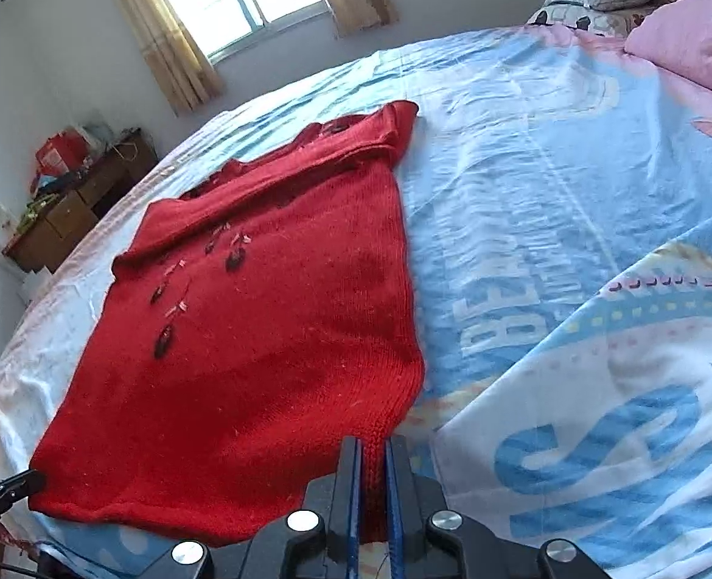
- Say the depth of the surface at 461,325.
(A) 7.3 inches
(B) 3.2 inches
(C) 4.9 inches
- A
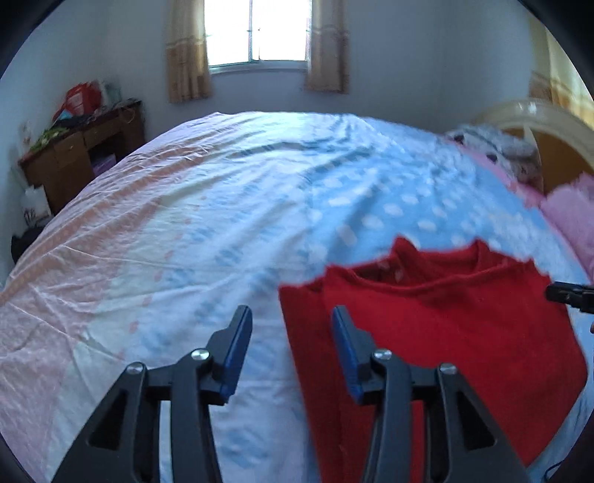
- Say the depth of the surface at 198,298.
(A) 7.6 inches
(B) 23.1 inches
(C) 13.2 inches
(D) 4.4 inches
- A
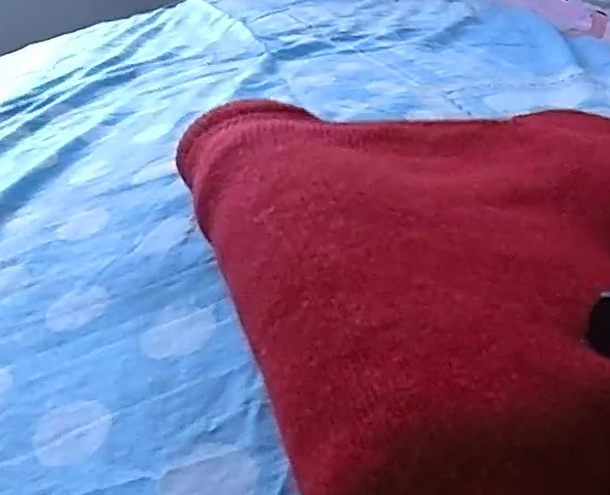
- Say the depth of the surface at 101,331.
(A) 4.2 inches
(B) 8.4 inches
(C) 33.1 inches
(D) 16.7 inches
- B
